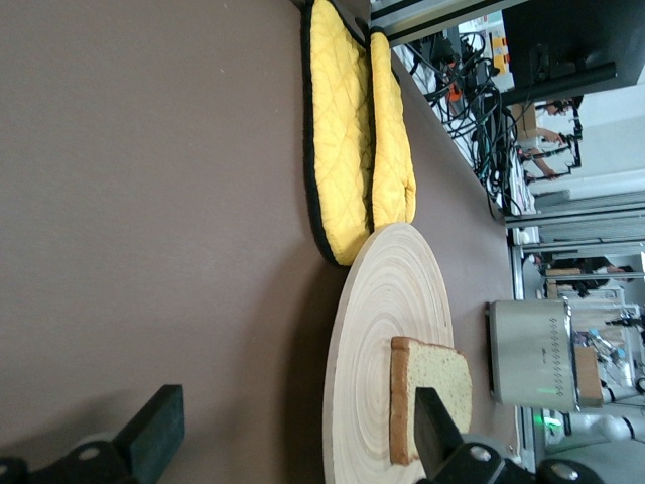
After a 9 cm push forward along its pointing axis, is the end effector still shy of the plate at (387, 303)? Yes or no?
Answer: yes
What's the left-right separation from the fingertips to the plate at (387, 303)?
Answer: right by 67 mm
